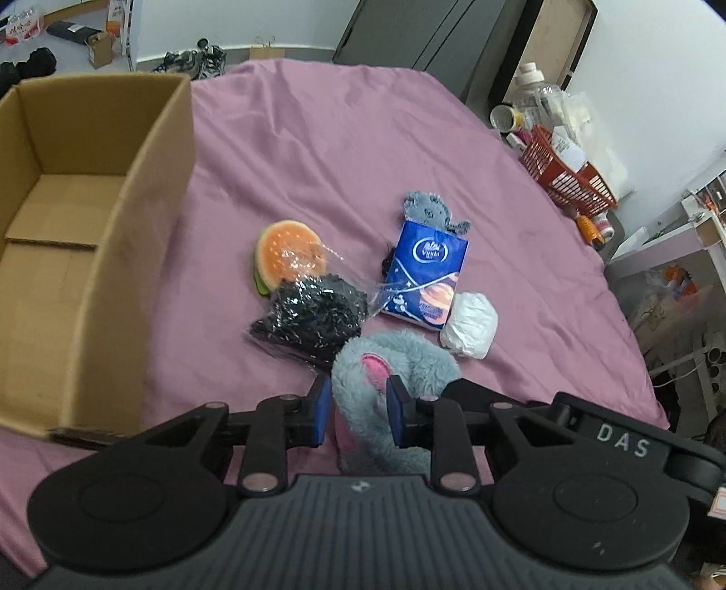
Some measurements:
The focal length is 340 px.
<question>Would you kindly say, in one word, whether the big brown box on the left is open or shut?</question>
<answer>Open</answer>
<question>What is the depth value of the spot at (x=149, y=270)?</question>
<answer>0.148 m</answer>
<question>How far back from the lens is the spot at (x=225, y=166)?</question>
<answer>0.253 m</answer>
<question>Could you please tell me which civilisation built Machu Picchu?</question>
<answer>Machu Picchu was built by the Inca civilisation.</answer>
<question>What distance is the pink bedsheet seen at (x=318, y=150) from the camera at?</question>
<answer>0.300 m</answer>
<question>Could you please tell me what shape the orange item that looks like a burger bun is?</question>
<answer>It has a rounded shape, like a bun.</answer>
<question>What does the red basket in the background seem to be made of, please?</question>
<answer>The red basket seems to be made of plastic.</answer>
